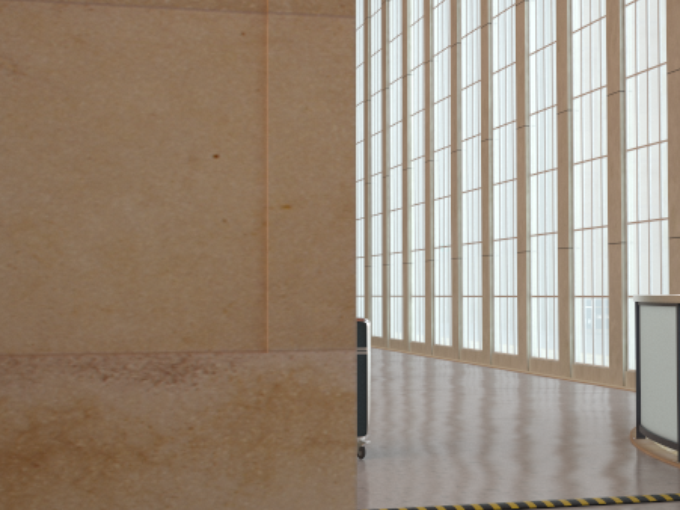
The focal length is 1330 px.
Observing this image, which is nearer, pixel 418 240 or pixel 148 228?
pixel 148 228

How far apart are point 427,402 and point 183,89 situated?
14569mm

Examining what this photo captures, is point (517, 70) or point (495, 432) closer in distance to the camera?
point (495, 432)

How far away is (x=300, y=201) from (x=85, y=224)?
4.20 feet

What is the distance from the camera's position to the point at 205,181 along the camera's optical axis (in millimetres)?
8152

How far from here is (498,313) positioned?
39.5 m

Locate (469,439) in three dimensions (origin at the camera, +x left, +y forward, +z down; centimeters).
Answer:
(-160, 1634, 227)

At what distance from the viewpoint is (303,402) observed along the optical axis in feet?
26.9

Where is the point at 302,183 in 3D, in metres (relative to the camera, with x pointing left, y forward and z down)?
(0.23, 8.24, -0.44)

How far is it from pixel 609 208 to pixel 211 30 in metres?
23.8

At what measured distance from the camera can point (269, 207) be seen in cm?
819

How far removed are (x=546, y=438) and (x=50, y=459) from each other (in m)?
9.54

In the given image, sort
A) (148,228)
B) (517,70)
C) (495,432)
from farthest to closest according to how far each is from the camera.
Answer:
(517,70)
(495,432)
(148,228)

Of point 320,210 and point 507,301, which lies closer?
point 320,210

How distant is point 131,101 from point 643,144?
22818 mm

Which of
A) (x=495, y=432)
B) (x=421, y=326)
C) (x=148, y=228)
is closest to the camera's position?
(x=148, y=228)

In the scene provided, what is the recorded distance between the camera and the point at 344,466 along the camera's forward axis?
27.0 feet

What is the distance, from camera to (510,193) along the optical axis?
3842 centimetres

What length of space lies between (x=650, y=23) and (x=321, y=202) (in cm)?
2243

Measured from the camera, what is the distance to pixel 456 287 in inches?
1704

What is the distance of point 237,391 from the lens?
812 cm

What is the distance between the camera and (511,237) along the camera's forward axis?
125 ft

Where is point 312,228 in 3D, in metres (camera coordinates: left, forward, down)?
(0.16, 8.25, -0.16)
